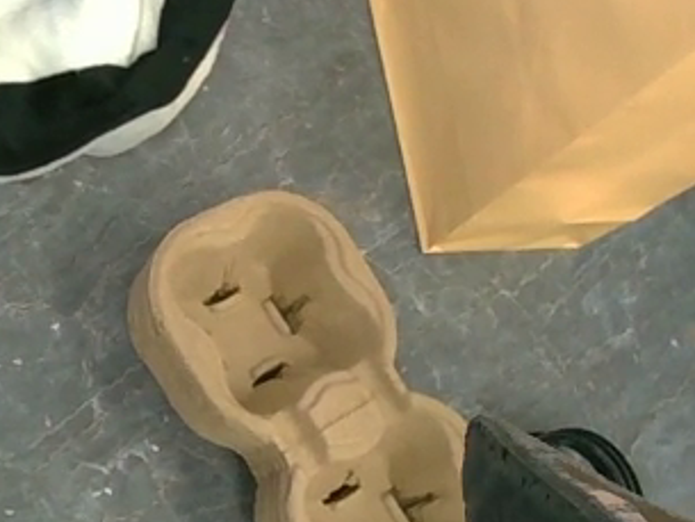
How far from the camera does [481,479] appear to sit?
0.141 meters

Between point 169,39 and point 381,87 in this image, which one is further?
point 381,87

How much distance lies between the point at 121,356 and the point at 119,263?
0.163ft

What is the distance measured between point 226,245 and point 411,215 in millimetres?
168

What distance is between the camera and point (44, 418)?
44.9 cm

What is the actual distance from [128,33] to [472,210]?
0.652ft

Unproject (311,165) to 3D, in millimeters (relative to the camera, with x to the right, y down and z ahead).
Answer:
(-23, -54, 565)

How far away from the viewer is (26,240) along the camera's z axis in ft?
1.559

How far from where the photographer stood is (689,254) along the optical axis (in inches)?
26.20

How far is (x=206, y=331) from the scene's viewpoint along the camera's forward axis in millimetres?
462

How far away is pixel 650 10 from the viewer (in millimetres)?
415

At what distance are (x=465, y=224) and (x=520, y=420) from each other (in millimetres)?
116

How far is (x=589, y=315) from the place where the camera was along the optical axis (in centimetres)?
61.4

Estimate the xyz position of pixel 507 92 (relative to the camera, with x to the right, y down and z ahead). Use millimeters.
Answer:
(75, -81, 502)

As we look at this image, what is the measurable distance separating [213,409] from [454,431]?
4.50 inches

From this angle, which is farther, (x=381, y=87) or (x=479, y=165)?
(x=381, y=87)

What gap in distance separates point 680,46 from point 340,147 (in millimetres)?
217

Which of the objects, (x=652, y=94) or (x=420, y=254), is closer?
(x=652, y=94)

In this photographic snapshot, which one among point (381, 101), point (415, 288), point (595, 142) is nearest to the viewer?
point (595, 142)

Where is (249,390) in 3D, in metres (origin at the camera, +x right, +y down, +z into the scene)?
(-0.047, 0.061, 0.460)

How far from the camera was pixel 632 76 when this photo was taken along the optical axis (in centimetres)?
42.8

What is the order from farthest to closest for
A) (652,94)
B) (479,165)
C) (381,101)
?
(381,101), (479,165), (652,94)

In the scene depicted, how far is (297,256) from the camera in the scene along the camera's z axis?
1.541ft
